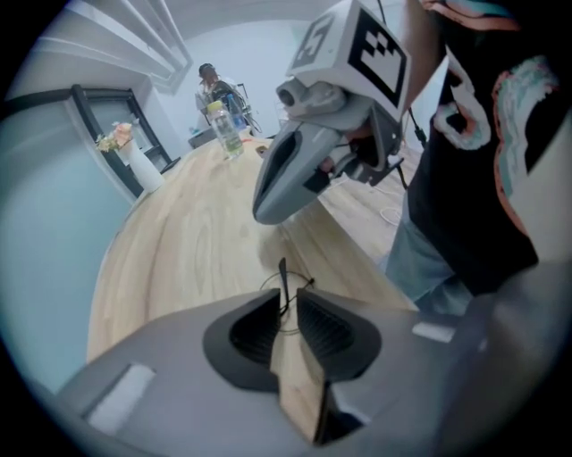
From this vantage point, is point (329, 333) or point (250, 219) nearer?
point (329, 333)

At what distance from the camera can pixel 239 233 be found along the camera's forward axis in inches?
7.76

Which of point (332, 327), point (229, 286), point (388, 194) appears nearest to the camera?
point (332, 327)

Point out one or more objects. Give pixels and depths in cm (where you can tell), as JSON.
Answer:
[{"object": "person", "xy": [214, 84]}, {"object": "wooden table", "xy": [188, 250], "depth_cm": 20.4}]

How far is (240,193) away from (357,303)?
0.870ft

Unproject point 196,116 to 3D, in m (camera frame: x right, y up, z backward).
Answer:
(-1.717, 2.031, -1.815)

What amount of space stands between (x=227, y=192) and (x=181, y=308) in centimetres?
23.5

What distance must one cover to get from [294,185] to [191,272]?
19.4cm

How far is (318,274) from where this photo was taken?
13.5 centimetres

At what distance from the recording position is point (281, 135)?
0.129 meters

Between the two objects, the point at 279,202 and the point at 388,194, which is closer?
the point at 279,202

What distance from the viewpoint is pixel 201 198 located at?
0.994 feet

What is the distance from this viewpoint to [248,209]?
0.227 metres

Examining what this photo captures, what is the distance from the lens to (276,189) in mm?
120

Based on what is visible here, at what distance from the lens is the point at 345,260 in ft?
0.449

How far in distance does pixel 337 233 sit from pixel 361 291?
0.234 feet

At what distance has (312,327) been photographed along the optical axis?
0.085 meters

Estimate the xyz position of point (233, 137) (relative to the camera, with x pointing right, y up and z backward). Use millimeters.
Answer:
(-181, 290, -383)
